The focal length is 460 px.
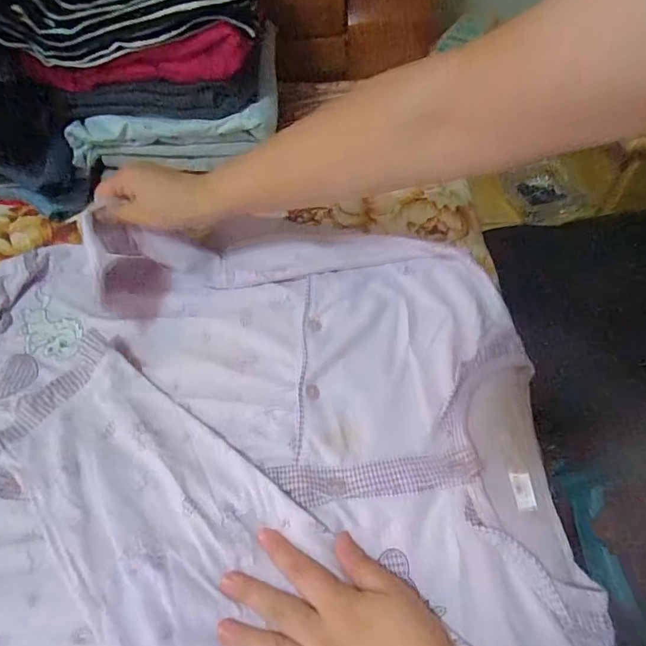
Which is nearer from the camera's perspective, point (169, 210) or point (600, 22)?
point (600, 22)

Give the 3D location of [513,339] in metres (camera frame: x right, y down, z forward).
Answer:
(0.184, 0.015, 0.454)

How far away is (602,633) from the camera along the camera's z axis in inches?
12.99

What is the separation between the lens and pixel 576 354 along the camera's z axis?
29.31 inches

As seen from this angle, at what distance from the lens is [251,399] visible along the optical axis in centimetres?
40.9

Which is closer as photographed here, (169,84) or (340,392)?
(340,392)

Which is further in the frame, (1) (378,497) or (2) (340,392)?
(2) (340,392)

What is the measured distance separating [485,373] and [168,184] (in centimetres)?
32.8

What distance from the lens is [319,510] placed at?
0.353 metres

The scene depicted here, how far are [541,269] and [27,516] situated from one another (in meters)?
0.726

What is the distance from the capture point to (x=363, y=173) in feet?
1.114

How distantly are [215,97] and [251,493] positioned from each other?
412mm

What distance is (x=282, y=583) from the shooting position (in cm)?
33.5

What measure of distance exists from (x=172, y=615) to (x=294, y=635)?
0.279 ft

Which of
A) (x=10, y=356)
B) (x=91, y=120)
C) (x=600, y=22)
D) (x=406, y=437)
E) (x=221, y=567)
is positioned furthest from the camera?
(x=91, y=120)

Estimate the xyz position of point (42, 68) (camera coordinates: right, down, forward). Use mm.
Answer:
(-286, -260, 452)

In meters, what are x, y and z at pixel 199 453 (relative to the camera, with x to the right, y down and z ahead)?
(-0.102, 0.107, 0.378)

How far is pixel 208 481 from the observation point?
1.192 ft

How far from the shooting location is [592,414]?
73.4cm

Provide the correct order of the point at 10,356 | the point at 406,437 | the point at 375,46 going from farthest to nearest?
the point at 375,46 > the point at 10,356 > the point at 406,437

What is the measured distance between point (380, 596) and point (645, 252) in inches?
25.08

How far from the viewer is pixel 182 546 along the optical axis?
1.109ft

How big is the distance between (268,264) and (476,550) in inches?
12.23
